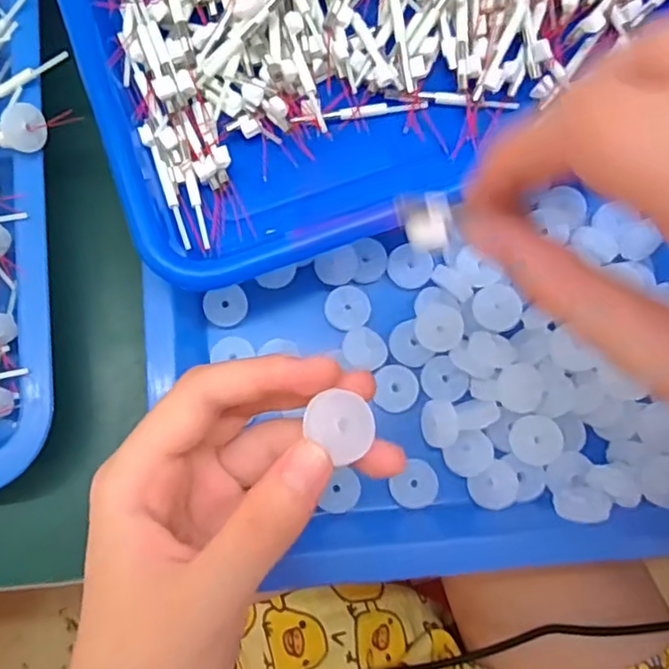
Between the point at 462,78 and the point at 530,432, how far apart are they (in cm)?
15.9

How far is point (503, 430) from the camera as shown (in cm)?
28.8

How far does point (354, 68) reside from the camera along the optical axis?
0.279 metres

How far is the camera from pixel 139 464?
18.2 cm

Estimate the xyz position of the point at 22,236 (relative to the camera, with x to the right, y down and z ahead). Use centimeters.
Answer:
(-14.5, -4.6, 26.8)

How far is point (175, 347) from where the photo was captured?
0.873 feet

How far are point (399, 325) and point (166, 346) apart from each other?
0.109 metres

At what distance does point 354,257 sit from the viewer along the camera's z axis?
297mm

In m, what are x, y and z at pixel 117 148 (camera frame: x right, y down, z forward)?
(-0.094, -0.080, 0.251)

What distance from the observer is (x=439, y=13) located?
0.918 feet

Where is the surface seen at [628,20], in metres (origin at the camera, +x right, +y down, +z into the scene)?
(0.128, -0.142, 0.291)

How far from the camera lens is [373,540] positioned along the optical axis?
11.02 inches

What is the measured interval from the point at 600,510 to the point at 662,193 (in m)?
0.183

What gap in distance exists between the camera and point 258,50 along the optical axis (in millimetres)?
273

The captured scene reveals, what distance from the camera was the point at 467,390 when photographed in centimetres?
29.2

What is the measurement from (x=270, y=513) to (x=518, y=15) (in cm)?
23.7
